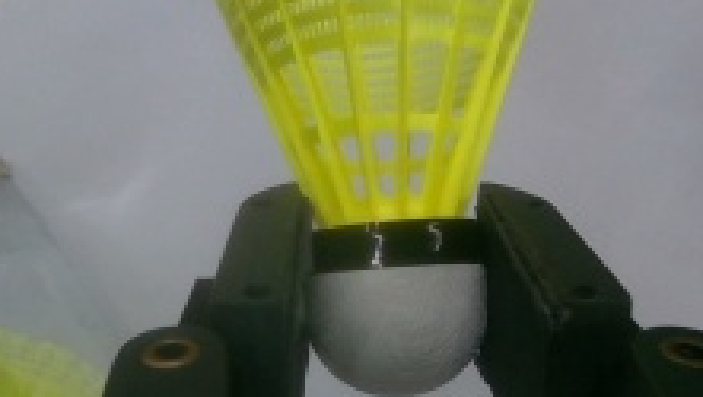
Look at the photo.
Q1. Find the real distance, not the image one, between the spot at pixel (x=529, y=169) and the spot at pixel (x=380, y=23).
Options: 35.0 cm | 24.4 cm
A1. 35.0 cm

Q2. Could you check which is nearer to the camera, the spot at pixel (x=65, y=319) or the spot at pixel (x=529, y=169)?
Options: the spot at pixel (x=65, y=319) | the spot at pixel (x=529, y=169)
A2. the spot at pixel (x=65, y=319)

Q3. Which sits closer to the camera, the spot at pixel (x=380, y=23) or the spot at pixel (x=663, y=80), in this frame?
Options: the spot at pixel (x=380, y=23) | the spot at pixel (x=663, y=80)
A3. the spot at pixel (x=380, y=23)

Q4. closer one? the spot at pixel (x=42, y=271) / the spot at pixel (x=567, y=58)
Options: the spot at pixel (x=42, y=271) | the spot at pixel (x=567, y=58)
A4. the spot at pixel (x=42, y=271)

